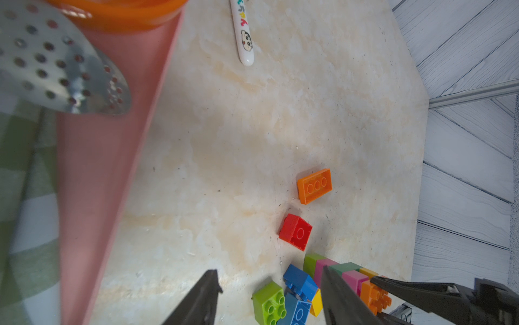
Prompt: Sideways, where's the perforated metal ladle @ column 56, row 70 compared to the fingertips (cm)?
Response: 8.2 centimetres left, roughly.

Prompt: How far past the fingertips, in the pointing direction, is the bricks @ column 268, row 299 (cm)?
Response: Estimated 5.6 centimetres.

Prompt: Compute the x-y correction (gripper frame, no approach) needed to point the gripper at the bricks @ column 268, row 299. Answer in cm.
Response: It's 0.2 centimetres right and 11.7 centimetres down.

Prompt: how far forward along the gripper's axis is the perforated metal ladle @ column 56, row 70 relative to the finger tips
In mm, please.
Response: Approximately 18 millimetres.

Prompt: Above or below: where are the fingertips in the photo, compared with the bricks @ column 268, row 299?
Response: The fingertips appear above the bricks @ column 268, row 299 in the photo.

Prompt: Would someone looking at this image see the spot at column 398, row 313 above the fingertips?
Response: No.

